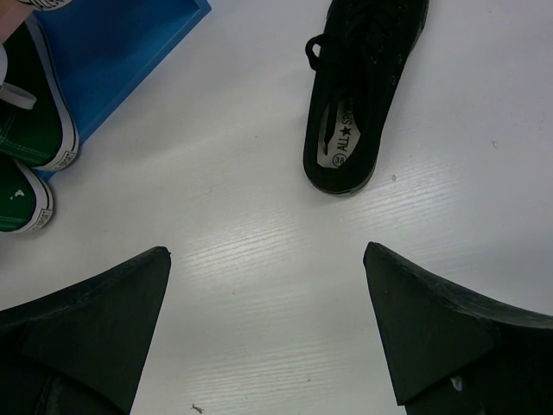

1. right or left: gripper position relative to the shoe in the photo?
right
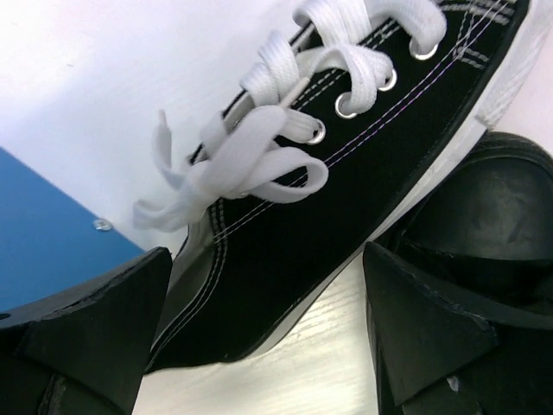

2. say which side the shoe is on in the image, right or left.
right
